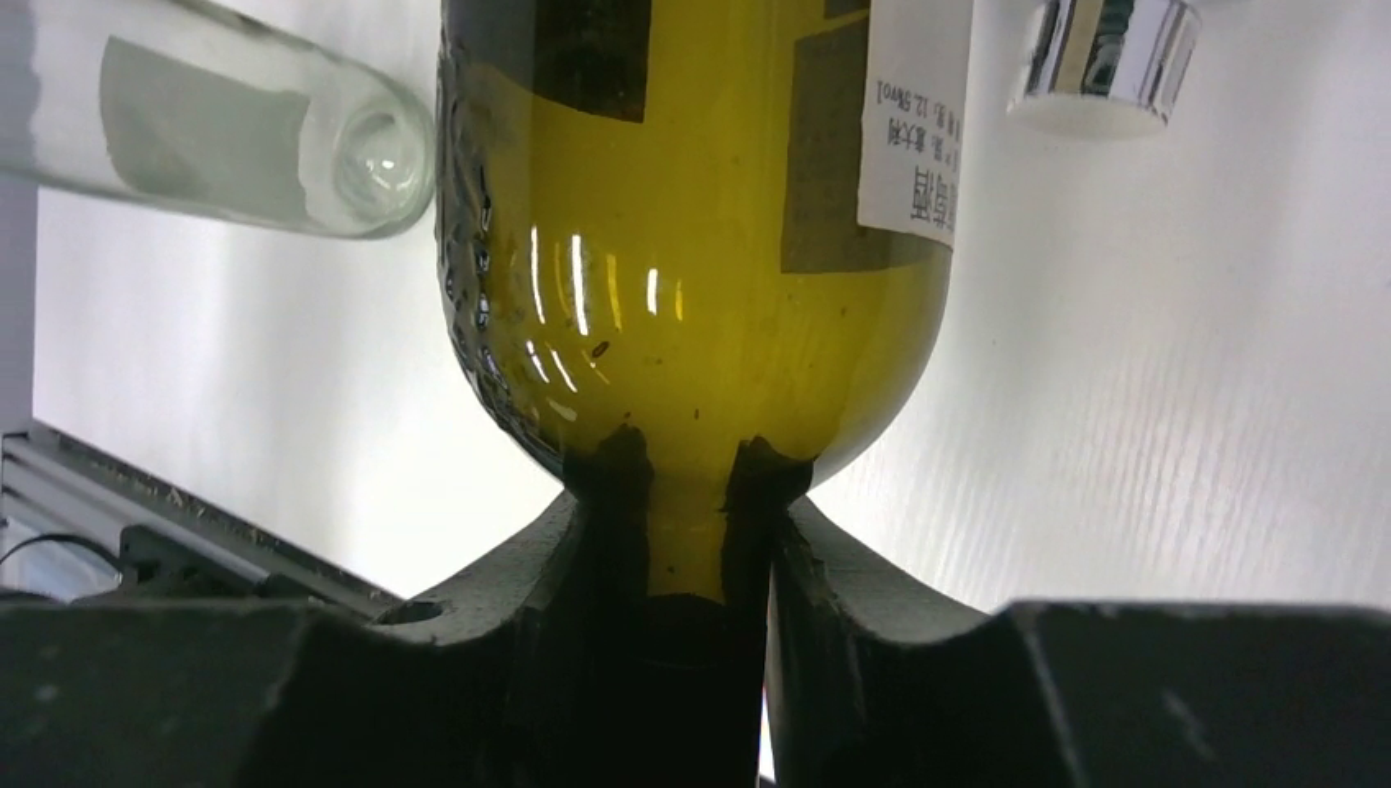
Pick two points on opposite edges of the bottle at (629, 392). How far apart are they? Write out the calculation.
True size ≈ 6.3 cm
Opposite edges: (476, 392), (909, 392)
Size in pixels = 909 − 476 = 433 px
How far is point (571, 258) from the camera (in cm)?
8.6
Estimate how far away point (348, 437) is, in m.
0.391
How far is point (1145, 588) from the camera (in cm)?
22.0
